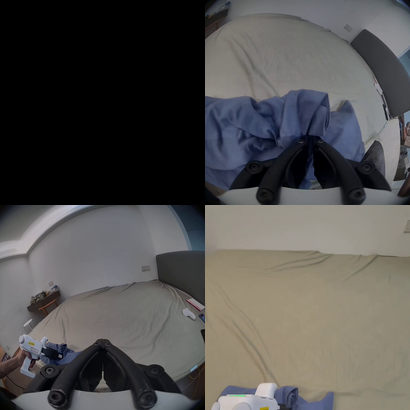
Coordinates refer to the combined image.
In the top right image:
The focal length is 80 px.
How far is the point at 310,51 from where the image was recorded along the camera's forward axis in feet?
0.819

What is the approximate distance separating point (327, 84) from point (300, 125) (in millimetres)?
142

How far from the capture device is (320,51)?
11.17 inches

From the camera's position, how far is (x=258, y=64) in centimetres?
14.1

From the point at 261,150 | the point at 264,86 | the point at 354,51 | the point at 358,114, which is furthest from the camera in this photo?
the point at 354,51

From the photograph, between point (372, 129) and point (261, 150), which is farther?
point (372, 129)

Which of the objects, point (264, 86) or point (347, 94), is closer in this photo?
point (264, 86)

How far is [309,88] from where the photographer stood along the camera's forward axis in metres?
0.173

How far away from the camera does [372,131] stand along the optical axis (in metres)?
0.239

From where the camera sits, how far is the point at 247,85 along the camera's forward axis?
11.5cm

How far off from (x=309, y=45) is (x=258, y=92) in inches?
11.44

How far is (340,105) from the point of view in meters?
0.200

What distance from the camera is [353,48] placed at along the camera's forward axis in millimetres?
999

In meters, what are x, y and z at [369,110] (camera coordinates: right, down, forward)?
(0.302, 0.037, 0.285)

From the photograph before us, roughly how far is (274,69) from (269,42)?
5.57 inches

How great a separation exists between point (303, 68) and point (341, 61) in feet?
0.860

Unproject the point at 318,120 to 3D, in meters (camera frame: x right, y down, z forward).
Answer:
(0.016, 0.028, 0.113)
